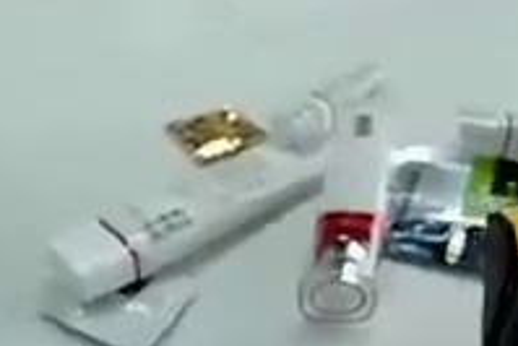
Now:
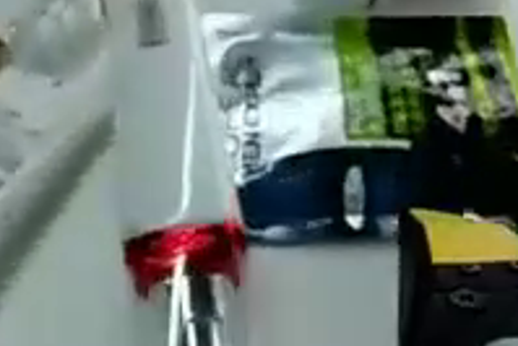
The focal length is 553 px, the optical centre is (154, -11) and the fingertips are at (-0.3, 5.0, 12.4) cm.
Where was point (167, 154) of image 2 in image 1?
[357, 187]
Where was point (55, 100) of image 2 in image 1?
[292, 163]
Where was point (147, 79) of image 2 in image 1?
[354, 151]
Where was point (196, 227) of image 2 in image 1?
[363, 217]
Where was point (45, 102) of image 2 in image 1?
[286, 163]
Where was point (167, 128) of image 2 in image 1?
[360, 177]
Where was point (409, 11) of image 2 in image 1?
out of view
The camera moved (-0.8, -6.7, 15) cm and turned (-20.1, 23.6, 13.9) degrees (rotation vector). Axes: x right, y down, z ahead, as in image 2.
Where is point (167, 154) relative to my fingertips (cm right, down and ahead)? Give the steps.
Same point in image 1: (357, 187)
Lens distortion: large, but it mostly cancels out here
Without the rotation = (357, 187) rotated by (20.1, -23.6, -13.9) degrees = (131, -43)
Parallax in y = -43 − 154 = -197 px
Pixels from centre = -43 − (-11) = -32 px
Depth = (focal length × move down − pixels from centre × move ahead) ÷ parallax = (553 × (-6.7) − (-32) × 15) ÷ (-197) = (-3705.1 − (-480)) ÷ (-197) = -3225.1 ÷ (-197) = 16.4 cm
Right of the camera ≈ 0.4 cm
Down from the camera ≈ 5.1 cm
From the fingertips = (right, down, depth) − fingertips = (0.4, 5.1, 16.4) − (-0.3, 5.0, 12.4) = (0.7, 0.1, 4.0) cm
Between the fingers? no
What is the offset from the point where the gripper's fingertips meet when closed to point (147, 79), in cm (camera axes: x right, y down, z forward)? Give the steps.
Same point in image 1: (354, 151)
Lens distortion: too large to triangulate
Depth ≈ 19.8 cm
Right of the camera = (x − centre x) × depth ÷ focal length = (147 − 154) × 19.8 ÷ 553 = -0.3 cm
Down from the camera = (y − centre y) × depth ÷ focal length = (79 − (-11)) × 19.8 ÷ 553 = 3.2 cm
From the fingertips = (right, down, depth) − fingertips = (-0.3, 3.2, 19.8) − (-0.3, 5.0, 12.4) = (0.0, -1.8, 7.4) cm
Between the fingers? no
